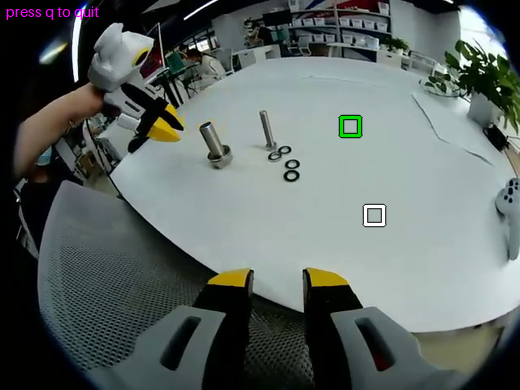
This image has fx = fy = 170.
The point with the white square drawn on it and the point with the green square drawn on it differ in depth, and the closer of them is the point with the white square drawn on it.
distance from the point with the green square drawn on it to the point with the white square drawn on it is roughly 17.3 cm
